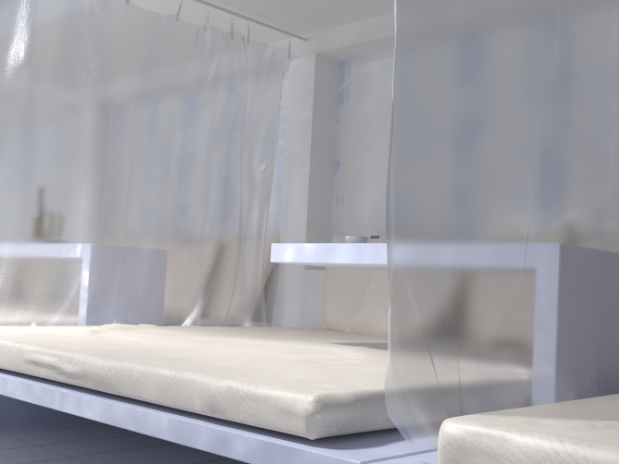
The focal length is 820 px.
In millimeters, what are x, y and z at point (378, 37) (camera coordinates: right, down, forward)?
(352, -987, 4176)

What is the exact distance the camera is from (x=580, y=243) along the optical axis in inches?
81.0

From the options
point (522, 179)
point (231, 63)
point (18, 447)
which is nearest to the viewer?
point (522, 179)

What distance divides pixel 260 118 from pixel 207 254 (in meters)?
0.80

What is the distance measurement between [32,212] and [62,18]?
844 millimetres

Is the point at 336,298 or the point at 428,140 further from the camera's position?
the point at 336,298

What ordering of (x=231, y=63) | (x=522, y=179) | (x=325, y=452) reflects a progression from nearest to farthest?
(x=325, y=452)
(x=522, y=179)
(x=231, y=63)

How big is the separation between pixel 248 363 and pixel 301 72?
276 centimetres

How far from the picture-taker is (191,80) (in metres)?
3.94

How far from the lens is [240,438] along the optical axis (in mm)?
1664

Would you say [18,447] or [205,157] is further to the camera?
[205,157]

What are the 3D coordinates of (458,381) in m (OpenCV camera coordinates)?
(0.29, 0.29, 1.59)

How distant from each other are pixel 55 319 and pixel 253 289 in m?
1.14

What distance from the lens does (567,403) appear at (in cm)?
163

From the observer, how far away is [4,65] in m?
3.28

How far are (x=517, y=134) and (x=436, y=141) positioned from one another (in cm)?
28

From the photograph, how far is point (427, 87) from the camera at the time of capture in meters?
1.60

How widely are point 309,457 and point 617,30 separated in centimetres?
146

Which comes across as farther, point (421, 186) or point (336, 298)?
point (336, 298)

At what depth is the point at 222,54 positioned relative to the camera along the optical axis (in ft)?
13.3

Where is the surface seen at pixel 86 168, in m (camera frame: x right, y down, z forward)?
(-0.96, -0.27, 3.52)

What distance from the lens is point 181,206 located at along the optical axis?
387cm

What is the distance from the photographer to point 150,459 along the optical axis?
2739 millimetres
